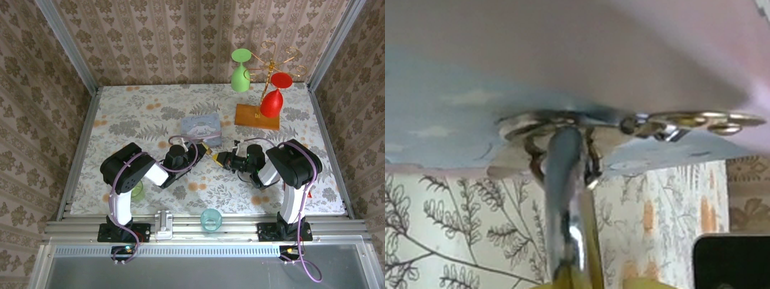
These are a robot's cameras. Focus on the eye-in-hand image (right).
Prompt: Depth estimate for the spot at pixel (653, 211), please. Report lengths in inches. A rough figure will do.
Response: ~13in.

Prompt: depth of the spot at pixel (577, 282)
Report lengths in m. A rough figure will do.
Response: ~0.07m.

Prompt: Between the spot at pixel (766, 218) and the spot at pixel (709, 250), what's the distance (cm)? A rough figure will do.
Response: ~49cm.

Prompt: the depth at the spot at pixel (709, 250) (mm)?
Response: ~203mm.

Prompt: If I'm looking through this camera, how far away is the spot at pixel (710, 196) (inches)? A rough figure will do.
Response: ~21in.

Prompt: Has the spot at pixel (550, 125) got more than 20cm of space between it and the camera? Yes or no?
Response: No.

